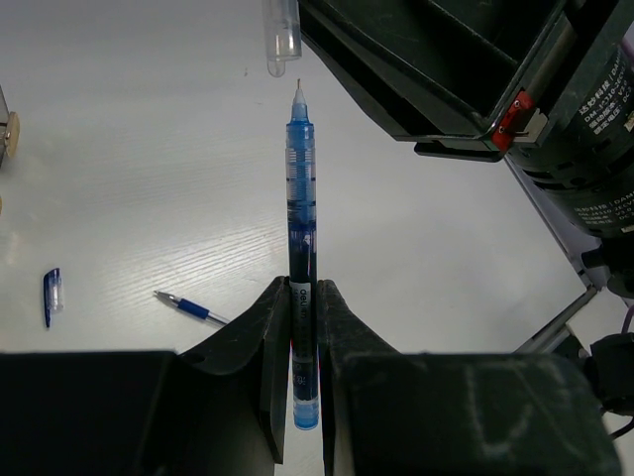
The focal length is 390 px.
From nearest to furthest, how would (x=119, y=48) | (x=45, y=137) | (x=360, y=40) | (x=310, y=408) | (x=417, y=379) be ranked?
(x=417, y=379), (x=360, y=40), (x=310, y=408), (x=45, y=137), (x=119, y=48)

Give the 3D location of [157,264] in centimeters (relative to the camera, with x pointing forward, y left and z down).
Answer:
(37.7, 15.9, 2.0)

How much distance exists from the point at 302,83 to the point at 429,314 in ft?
1.246

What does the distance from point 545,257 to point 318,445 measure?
524 millimetres

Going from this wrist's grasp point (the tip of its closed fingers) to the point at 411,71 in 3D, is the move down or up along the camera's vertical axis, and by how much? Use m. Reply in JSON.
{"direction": "up", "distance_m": 0.070}

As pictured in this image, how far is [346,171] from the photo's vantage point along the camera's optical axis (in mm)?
542

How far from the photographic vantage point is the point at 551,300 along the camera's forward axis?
62.7 cm

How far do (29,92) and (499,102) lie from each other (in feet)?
1.509

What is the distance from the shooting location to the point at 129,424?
31 millimetres

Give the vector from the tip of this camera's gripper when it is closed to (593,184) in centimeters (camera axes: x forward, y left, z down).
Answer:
(2.3, -12.9, -4.3)

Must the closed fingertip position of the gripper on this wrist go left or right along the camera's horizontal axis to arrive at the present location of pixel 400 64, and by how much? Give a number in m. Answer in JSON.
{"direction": "right", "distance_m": 0.031}

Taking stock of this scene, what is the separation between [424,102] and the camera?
12.7 centimetres

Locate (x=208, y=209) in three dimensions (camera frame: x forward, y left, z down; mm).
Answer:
(426, 122, -37)

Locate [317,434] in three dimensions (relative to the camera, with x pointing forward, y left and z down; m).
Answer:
(0.374, 0.002, 0.185)

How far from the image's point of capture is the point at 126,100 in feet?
1.437

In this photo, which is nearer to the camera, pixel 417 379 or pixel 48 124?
pixel 417 379

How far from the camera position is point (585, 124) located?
15.1 cm

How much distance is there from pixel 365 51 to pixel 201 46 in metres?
0.490

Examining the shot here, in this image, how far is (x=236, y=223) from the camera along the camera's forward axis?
0.434 meters

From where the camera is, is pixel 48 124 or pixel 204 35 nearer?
pixel 48 124

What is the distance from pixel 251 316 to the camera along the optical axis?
10.2 cm

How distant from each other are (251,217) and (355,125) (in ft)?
0.816

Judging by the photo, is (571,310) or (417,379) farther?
(571,310)

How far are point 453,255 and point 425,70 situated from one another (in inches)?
18.82

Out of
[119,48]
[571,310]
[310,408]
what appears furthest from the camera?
[571,310]

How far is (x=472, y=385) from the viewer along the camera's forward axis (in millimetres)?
32

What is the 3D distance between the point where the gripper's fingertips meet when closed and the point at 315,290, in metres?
0.016
